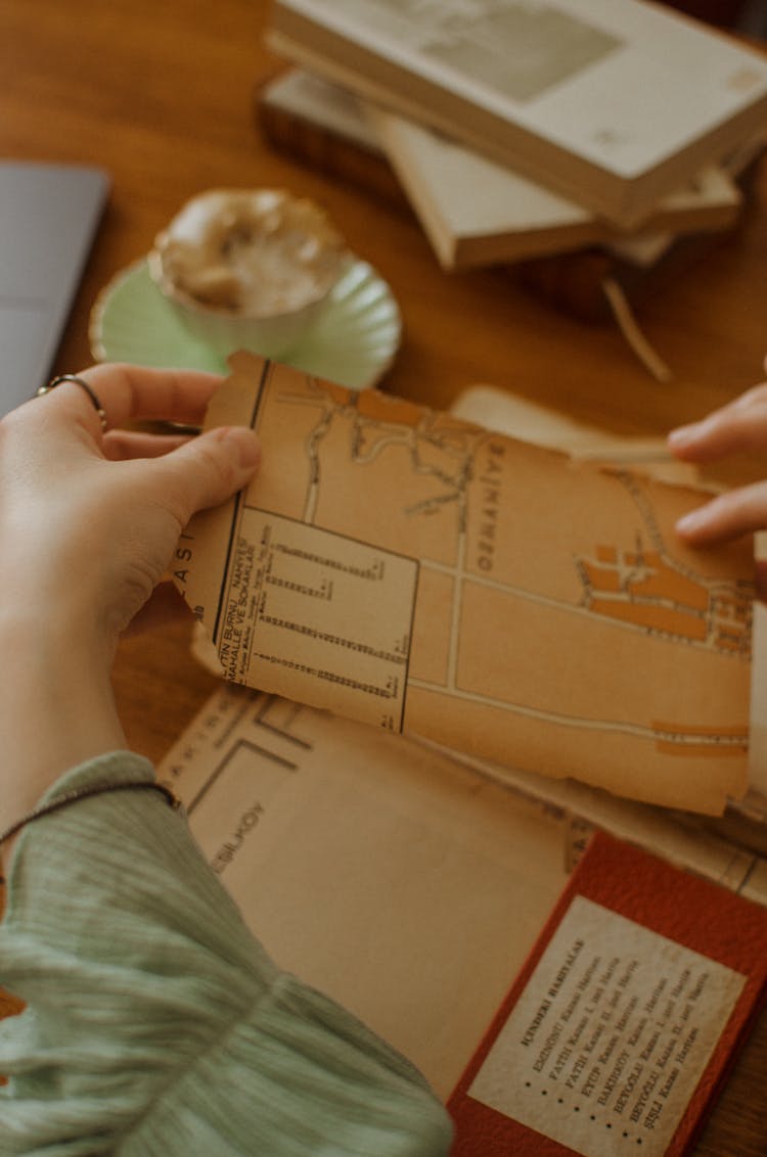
> Which is further off, the book page at pixel [475, 594] or the green saucer at pixel [318, 351]?
A) the green saucer B) the book page
A)
> Which object is bigger overall: the silver ring at pixel [82, 386] or the book page at pixel [475, 594]?
A) the book page B) the silver ring
A)
> What is the true length of the green saucer at pixel [318, 351], not its size in pixels?
A) 679 mm B) 227 mm C) 131 mm D) 393 mm
C)
> how far between the book page at pixel [475, 594] and the green saucer at pixel [318, 351]
A) 128 mm B) 88 mm C) 187 mm
C)
